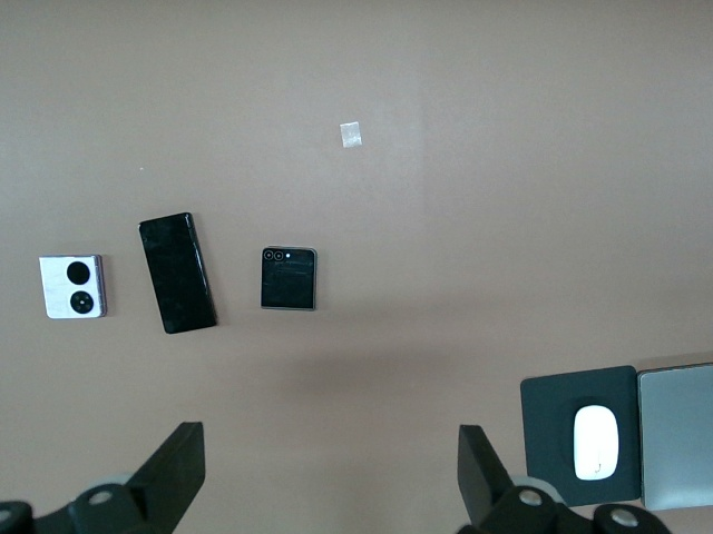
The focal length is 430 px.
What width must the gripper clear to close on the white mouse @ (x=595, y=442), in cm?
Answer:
6.0
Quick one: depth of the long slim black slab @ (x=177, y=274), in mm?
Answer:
577
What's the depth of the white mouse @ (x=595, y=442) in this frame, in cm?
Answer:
59.6
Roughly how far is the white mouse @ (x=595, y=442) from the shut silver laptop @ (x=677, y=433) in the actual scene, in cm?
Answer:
11.7
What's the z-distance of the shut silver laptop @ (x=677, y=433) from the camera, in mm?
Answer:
598
